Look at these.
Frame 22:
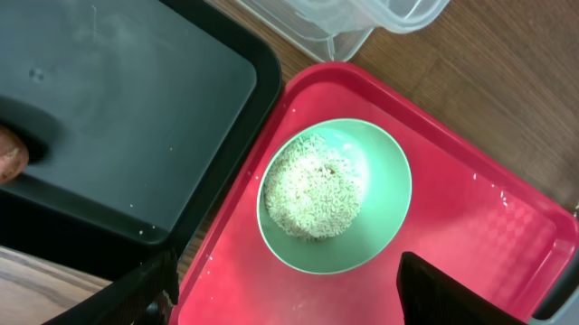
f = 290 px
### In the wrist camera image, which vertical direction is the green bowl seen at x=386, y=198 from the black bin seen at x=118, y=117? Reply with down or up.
down

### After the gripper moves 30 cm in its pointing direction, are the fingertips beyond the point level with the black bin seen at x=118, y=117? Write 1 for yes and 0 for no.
1

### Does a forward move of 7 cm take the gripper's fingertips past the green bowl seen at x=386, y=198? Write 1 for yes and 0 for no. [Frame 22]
0

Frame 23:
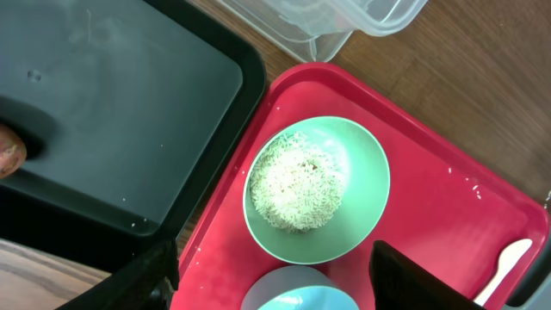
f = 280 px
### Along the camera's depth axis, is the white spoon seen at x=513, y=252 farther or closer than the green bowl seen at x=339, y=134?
farther

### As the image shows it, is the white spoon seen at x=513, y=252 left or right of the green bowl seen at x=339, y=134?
right

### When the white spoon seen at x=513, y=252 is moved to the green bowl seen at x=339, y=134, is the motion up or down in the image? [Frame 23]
up

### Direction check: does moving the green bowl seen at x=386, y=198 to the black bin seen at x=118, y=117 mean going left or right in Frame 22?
left

